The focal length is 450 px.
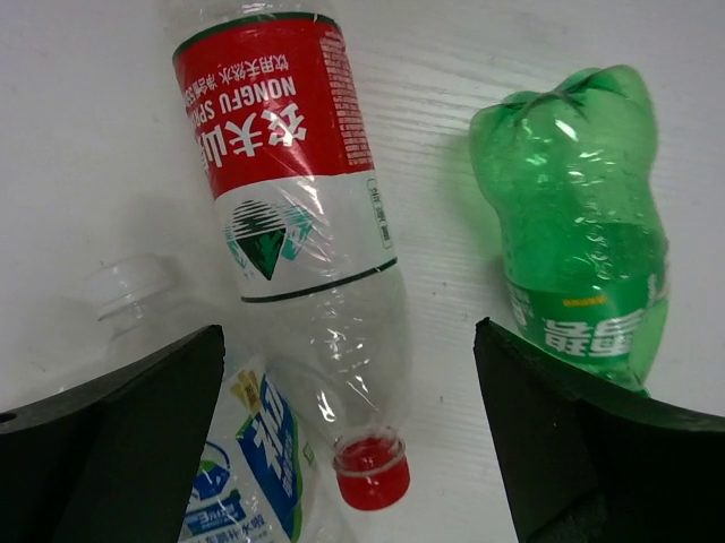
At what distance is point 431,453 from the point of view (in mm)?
229

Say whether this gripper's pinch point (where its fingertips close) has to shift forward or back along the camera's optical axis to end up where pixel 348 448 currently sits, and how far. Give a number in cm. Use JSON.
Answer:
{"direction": "forward", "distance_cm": 3.6}

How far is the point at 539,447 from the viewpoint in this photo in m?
0.09

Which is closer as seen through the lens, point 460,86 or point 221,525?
point 221,525

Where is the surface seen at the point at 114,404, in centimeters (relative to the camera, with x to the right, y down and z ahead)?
(-4.8, 2.5, 8.5)

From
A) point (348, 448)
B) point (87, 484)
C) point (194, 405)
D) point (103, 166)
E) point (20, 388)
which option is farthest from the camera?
point (20, 388)

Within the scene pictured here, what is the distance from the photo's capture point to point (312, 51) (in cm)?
14.6

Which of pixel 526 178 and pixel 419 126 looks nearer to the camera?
pixel 526 178

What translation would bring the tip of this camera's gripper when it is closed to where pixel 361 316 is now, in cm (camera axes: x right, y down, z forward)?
(0.4, -0.4, 1.4)

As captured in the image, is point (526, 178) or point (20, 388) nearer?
point (526, 178)

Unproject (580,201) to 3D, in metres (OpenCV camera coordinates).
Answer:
(0.072, -0.024, 0.149)

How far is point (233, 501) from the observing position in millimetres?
165

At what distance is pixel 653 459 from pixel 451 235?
0.16 metres

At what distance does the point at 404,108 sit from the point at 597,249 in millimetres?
101

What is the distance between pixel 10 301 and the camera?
8.64 inches

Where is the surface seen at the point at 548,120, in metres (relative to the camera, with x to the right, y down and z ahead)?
(0.060, -0.050, 0.145)

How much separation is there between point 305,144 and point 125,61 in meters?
0.11

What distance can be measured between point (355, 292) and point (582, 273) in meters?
0.08

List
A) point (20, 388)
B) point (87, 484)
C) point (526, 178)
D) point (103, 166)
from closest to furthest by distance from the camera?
point (87, 484), point (526, 178), point (103, 166), point (20, 388)

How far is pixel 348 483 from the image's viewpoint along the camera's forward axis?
185mm

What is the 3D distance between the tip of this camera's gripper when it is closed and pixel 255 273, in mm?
39

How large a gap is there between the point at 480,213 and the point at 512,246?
1.59 inches

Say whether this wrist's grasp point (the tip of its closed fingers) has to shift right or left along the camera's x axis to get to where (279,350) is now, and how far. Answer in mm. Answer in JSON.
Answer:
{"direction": "left", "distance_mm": 27}

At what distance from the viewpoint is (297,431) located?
0.20 m

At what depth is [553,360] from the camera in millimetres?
106

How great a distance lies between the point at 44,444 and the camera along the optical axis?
6.6 centimetres

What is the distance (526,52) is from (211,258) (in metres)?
0.17
